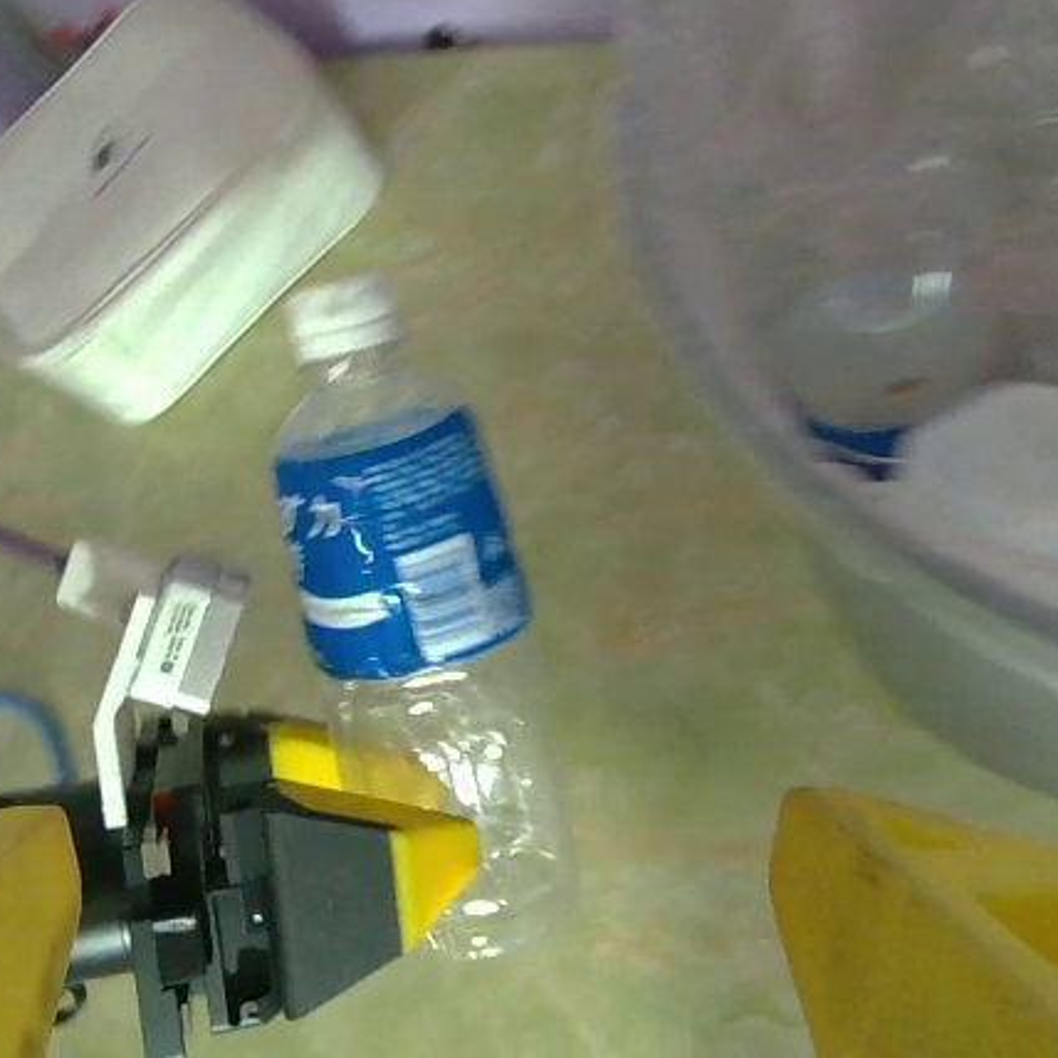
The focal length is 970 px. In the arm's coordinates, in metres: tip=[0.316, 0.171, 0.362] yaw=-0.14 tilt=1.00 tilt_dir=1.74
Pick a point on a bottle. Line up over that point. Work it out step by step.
Bottle: pixel (411, 587)
Where the gripper would land: (814, 938)
Offset right in the image ≈ -0.068 m
Offset up in the image ≈ 0.086 m
Image right, in the arm's axes = (cos(yaw), sin(yaw)) = (cos(-0.14), sin(-0.14)) = (0.990, -0.140)
Image up, in the arm's axes = (-sin(yaw), cos(yaw)) = (0.140, 0.990)
Move = offset right · image right + offset up · image up = -0.068 · (0.990, -0.140) + 0.086 · (0.140, 0.990) = (-0.055, 0.095) m
Target = tip + move = (0.316, 0.171) + (-0.055, 0.095) = (0.261, 0.266) m
Length of the move = √((-0.055)² + 0.095²) = 0.110 m
Lined up to begin with (within 0.02 m)? 0.110 ≥ 0.02, so no
